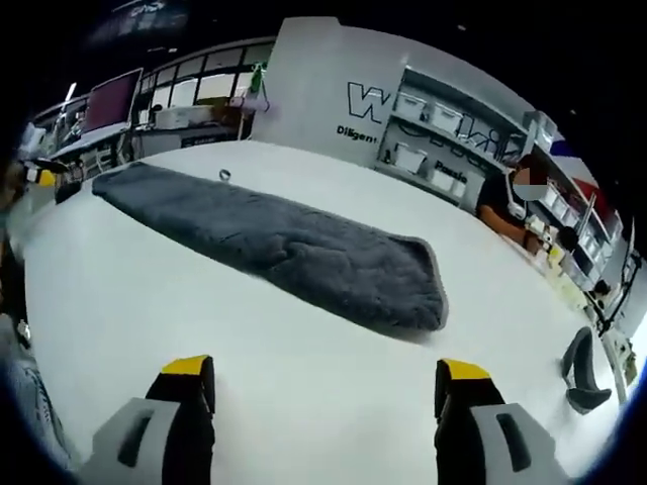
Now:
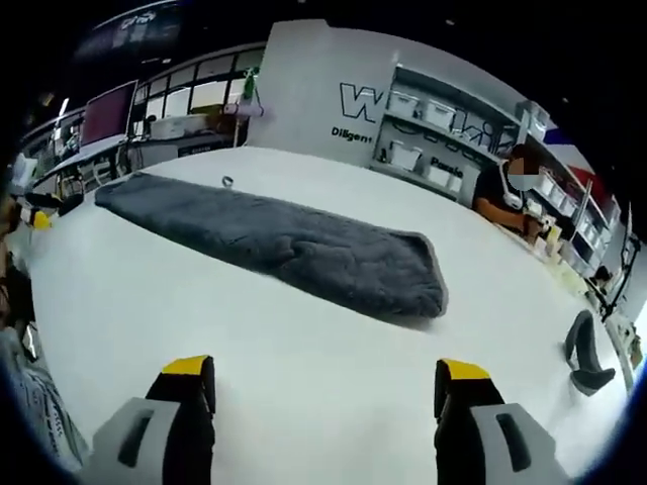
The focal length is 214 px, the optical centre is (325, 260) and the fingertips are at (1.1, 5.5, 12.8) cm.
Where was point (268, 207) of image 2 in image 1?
[264, 204]
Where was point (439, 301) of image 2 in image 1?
[439, 313]
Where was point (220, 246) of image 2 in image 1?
[210, 244]
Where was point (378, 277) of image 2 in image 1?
[375, 284]
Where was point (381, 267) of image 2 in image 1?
[379, 273]
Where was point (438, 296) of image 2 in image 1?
[437, 308]
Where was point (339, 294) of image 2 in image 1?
[333, 301]
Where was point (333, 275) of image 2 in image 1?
[327, 280]
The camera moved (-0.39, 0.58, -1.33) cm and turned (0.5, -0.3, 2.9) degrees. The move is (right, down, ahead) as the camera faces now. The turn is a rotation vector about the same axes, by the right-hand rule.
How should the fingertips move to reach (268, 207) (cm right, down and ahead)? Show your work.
In image 1: (264, 204)
Lens distortion: small
With the camera's turn undone = (264, 204) rotated by (-0.5, 0.3, -2.9) degrees = (263, 209)
Shift in x = 263 - 268 = -5 px, too small to triangulate
Depth ≈ 31.2 cm
Right of the camera ≈ -8.7 cm
Down from the camera ≈ -8.1 cm
From the fingertips = (right, down, depth) - fingertips = (-8.7, -8.1, 31.2) - (1.1, 5.5, 12.8) = (-9.8, -13.6, 18.4) cm
Is that point where the fingertips would close? no
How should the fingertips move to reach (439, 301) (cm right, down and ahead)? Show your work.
In image 1: (439, 313)
Lens distortion: too large to triangulate
Depth ≈ 18.6 cm
Right of the camera ≈ 11.2 cm
Down from the camera ≈ 4.0 cm
From the fingertips = (right, down, depth) - fingertips = (11.2, 4.0, 18.6) - (1.1, 5.5, 12.8) = (10.1, -1.5, 5.8) cm
Is that point where the fingertips would close? no
